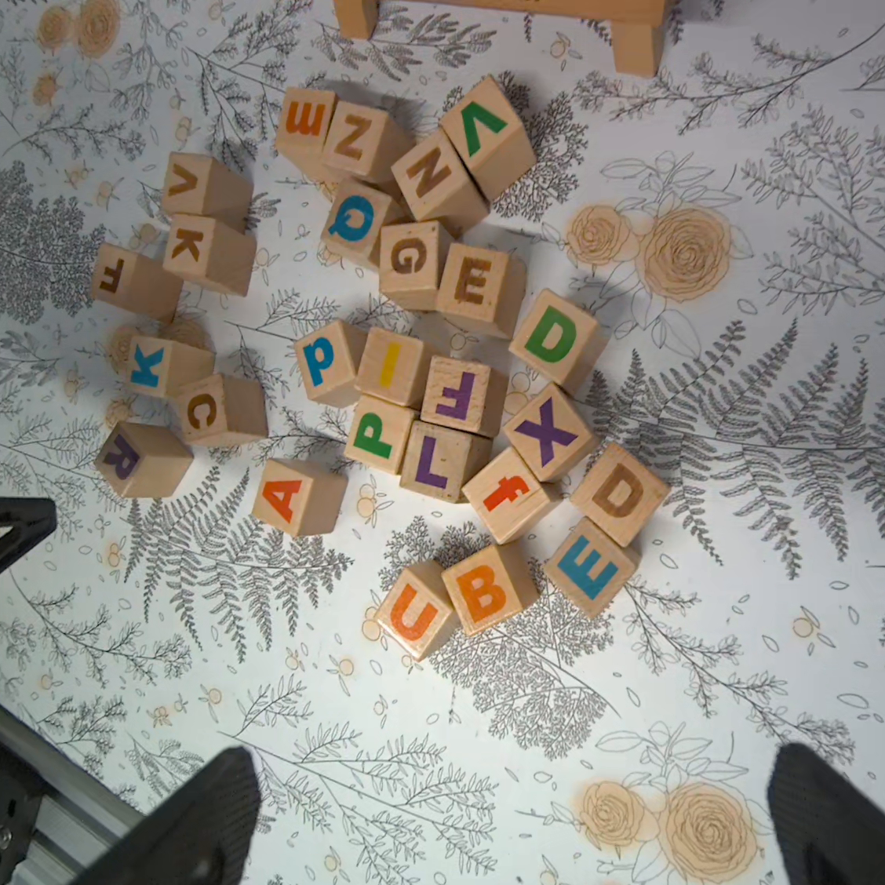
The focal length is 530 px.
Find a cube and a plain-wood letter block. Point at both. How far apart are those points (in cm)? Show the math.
Cube: pixel (492, 586), depth ≈ 22.7 cm
Plain-wood letter block: pixel (617, 495), depth ≈ 21.3 cm
Gap across the image ≈ 6.3 cm
Depth gap = 22.7 - 21.3 = 1.4 cm
Total distance = √(gap across the image² + depth gap²) = √(6.3² + 1.4²) = 6.5 cm
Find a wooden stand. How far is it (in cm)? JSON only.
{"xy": [633, 60], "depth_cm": 24.1}
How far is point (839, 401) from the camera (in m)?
0.219
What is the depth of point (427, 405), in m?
0.240
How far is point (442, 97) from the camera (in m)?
0.275
